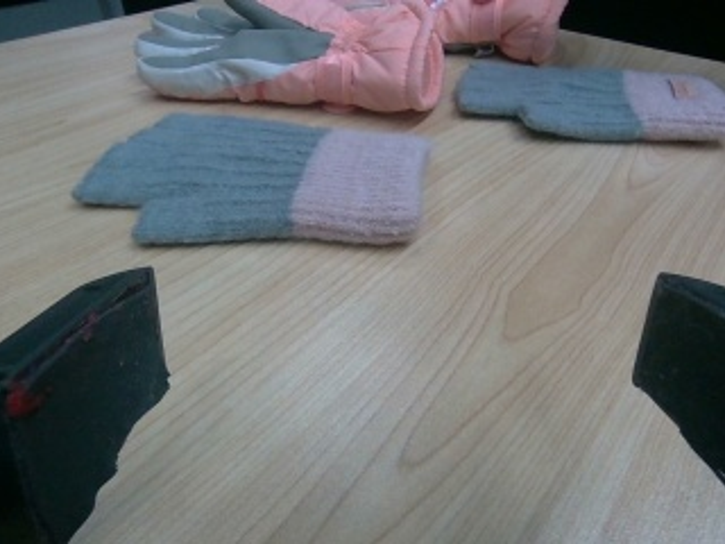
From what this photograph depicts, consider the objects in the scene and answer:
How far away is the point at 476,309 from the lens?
7.00 inches

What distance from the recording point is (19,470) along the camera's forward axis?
5.9 centimetres

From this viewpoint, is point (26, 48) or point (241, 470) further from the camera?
point (26, 48)

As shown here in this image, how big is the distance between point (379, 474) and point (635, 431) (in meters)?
0.076

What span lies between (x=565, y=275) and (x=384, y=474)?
0.110 metres

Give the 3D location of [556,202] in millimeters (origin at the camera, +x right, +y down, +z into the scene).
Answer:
(91, -32, 232)

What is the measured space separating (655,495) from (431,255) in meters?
0.109

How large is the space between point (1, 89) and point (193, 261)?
0.254 m

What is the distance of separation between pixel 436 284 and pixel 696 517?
0.102 meters

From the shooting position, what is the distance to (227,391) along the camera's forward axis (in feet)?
0.489

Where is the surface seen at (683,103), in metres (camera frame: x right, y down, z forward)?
(0.182, -0.096, 0.281)

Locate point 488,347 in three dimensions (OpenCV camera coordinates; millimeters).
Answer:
(42, 25, 164)

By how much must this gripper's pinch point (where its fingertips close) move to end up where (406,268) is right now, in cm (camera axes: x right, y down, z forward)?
(1.0, -0.9, 8.1)

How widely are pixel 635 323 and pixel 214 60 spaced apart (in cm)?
26.6

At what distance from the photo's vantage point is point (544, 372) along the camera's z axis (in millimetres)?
157

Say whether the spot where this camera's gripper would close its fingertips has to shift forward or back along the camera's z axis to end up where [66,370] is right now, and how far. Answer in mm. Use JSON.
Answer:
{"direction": "back", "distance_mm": 47}

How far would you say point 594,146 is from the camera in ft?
0.911

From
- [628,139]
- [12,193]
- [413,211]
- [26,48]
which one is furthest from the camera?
[26,48]

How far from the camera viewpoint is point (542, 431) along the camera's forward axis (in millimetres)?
141

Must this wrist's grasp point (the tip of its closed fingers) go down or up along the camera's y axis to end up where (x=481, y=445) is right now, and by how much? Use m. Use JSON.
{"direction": "down", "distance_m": 0.041}

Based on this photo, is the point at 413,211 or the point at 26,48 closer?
the point at 413,211

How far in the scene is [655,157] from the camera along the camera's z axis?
0.270 metres

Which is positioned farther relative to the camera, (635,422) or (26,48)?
(26,48)

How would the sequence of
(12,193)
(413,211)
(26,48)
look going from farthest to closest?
(26,48) → (12,193) → (413,211)

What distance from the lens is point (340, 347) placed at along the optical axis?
0.163 m

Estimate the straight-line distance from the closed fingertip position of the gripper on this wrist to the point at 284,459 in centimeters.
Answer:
5.5

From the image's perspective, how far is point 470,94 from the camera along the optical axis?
1.001 feet
